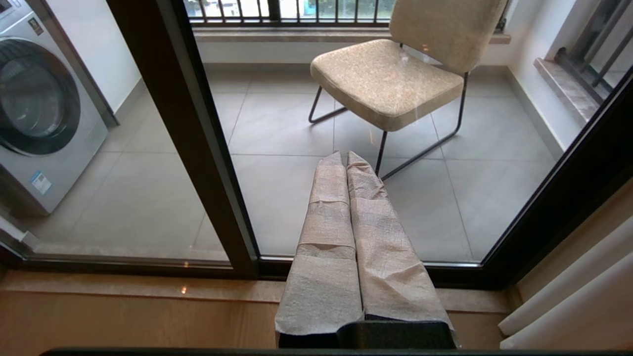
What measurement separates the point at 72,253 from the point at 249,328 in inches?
33.30

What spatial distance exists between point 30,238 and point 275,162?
1101 millimetres

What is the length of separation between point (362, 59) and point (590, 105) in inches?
38.89

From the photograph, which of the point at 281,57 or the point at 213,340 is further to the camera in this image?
the point at 281,57

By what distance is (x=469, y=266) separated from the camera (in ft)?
3.977

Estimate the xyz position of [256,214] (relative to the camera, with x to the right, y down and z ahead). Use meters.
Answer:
(-0.284, 0.119, 1.450)

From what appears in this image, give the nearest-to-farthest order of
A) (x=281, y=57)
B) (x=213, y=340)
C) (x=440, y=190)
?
(x=213, y=340)
(x=440, y=190)
(x=281, y=57)

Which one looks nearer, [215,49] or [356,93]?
[356,93]

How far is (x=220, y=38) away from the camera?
2027mm

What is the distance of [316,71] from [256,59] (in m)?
0.767

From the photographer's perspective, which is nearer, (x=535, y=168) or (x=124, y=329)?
(x=124, y=329)

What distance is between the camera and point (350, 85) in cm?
140.6

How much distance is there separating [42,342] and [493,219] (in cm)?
178.5

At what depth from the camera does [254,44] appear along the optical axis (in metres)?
2.037

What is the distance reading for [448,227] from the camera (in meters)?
1.370

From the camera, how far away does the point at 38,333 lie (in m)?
1.151

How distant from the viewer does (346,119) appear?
1.837m

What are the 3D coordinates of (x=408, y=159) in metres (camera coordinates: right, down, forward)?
(0.439, -0.139, 1.624)

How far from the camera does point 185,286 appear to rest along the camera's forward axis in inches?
49.32

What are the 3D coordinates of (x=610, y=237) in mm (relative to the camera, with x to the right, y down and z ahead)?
(638, 106, 713)

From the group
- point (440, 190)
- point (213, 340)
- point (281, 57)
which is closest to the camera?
point (213, 340)

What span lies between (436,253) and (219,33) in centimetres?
180.1

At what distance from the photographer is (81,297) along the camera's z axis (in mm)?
1234
